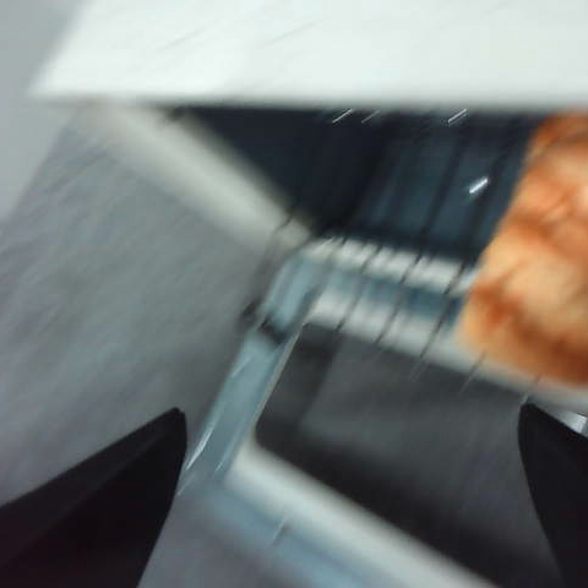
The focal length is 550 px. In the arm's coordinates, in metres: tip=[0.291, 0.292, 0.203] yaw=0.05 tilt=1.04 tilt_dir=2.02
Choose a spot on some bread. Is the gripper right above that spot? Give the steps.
Bread: pixel (553, 311)
Going straight down, the gripper lands at: (565, 533)
Offset right in the picture ≈ 0.036 m (measured in the arm's xy plane; from this camera angle, the point appears left of the landing spot)
Offset up in the picture ≈ 0.044 m
Picture right, in the arm's axes = (cos(yaw), sin(yaw)) = (cos(0.05), sin(0.05)) = (0.999, 0.050)
Picture up, in the arm's axes = (-sin(yaw), cos(yaw)) = (-0.050, 0.999)
Move = offset right * picture right + offset up * picture up = 0.036 * (0.999, 0.050) + 0.044 * (-0.050, 0.999) = (0.034, 0.046) m
Target = tip + move = (0.291, 0.292) + (0.034, 0.046) = (0.325, 0.338) m
Distance to move = sqrt(0.034^2 + 0.046^2) = 0.057 m
Lined up (within 0.02 m)? 0.057 >= 0.02, so no
